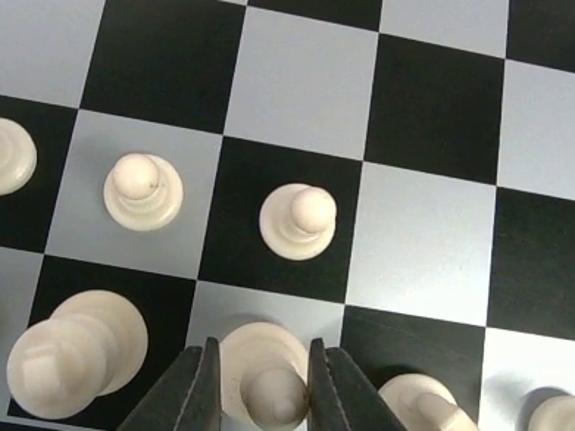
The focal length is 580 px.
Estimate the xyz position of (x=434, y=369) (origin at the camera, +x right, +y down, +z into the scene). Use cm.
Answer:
(3.1, 3.2, 12.5)

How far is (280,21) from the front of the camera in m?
0.130

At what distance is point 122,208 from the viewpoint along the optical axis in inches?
4.50

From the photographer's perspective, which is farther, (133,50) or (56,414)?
(133,50)

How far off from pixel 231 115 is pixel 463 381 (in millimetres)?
75

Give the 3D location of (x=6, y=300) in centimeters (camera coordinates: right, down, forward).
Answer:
(-5.6, 1.7, 11.3)

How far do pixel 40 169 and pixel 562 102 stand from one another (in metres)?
0.120

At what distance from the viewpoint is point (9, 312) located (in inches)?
4.45

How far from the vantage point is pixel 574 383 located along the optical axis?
129 millimetres

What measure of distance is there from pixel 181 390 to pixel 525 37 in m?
0.116

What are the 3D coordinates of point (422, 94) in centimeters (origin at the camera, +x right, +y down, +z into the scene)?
(3.1, -2.8, 13.3)

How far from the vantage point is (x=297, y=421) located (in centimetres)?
8.8

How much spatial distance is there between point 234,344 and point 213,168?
0.037 metres

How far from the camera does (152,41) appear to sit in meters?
0.125

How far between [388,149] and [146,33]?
2.37 inches

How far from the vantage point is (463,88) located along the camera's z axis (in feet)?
0.442

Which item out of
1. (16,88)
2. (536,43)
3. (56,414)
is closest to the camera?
(56,414)

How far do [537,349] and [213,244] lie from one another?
74mm

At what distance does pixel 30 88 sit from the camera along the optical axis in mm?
120

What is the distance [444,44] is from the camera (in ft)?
0.445

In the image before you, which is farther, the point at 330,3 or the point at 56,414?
the point at 330,3

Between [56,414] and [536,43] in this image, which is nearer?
[56,414]

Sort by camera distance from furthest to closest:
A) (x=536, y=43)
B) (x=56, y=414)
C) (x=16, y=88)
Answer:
1. (x=536, y=43)
2. (x=16, y=88)
3. (x=56, y=414)
